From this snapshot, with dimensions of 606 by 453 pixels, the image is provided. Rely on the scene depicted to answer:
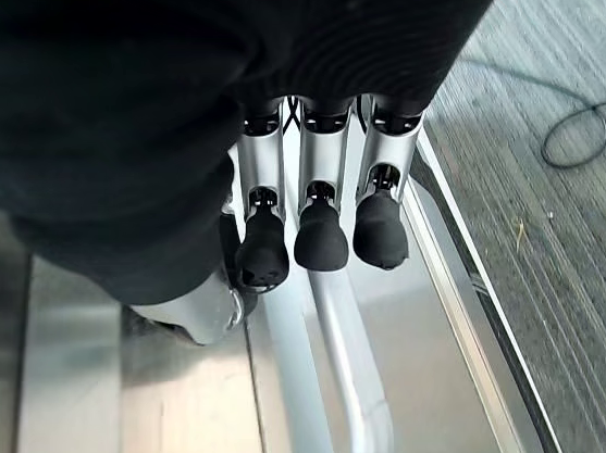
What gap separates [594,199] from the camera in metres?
0.49

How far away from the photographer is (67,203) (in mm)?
54

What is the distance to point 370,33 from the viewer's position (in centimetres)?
6.7

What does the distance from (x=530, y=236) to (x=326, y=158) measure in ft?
1.69

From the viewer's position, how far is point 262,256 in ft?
0.35

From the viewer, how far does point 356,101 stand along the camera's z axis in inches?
5.27

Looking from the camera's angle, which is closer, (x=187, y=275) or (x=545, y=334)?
(x=187, y=275)

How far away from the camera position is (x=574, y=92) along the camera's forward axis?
525mm

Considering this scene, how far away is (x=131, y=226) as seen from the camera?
0.06 m

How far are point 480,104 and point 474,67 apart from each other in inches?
2.87

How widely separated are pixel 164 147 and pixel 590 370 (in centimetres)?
60.3

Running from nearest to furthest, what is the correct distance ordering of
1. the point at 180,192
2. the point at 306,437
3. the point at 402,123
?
1. the point at 180,192
2. the point at 402,123
3. the point at 306,437

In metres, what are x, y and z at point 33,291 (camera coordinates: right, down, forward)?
(-0.103, 0.025, 0.126)

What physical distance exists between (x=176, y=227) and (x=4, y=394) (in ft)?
0.33

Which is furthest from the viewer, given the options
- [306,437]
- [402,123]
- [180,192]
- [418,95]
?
[306,437]

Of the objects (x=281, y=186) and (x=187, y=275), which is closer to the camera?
(x=187, y=275)

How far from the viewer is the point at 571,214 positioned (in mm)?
501

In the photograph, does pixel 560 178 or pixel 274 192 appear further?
pixel 560 178

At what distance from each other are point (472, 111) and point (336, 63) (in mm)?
637

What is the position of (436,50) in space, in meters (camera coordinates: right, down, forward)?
(0.028, -0.037, 0.074)

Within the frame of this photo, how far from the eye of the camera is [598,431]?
440mm

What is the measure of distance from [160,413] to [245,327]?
0.148 ft

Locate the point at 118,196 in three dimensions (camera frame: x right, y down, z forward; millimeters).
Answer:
(-31, -5, 56)
